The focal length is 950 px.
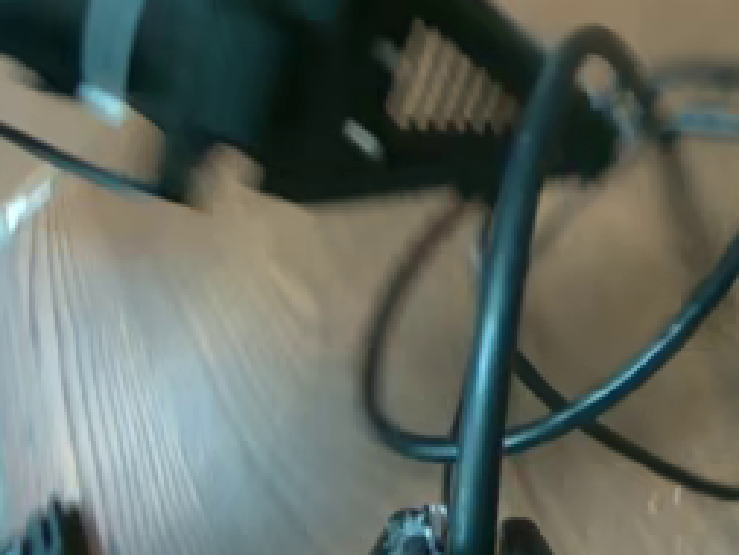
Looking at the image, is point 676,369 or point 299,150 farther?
point 676,369

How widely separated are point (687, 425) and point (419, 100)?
229 millimetres

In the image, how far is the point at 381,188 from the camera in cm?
23.5

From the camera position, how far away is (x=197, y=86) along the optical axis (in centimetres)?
20.3

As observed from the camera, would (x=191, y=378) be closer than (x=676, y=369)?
No

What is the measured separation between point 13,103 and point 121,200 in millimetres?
165

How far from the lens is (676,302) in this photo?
42.3 centimetres

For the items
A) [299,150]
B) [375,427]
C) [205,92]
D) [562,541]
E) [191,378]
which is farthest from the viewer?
[191,378]

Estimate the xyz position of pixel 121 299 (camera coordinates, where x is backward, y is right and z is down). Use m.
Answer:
(-0.751, -0.185, 0.015)

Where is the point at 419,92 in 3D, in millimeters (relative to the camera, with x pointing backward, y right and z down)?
(-226, 12, -45)

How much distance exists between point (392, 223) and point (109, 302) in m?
0.279

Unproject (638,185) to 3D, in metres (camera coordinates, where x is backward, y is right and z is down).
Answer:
(-0.474, 0.139, -0.047)

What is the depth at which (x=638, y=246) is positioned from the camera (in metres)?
0.454

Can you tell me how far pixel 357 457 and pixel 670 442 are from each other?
0.176 meters

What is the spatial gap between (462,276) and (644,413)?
147 mm

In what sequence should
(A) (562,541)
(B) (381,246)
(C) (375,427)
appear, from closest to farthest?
(A) (562,541), (C) (375,427), (B) (381,246)

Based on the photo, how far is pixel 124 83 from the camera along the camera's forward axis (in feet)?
0.723

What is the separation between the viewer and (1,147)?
938 mm

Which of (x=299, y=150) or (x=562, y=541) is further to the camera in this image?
(x=562, y=541)

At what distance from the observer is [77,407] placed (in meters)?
0.709

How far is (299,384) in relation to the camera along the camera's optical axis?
567 mm

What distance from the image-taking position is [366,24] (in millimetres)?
212

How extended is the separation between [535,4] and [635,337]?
27.7cm
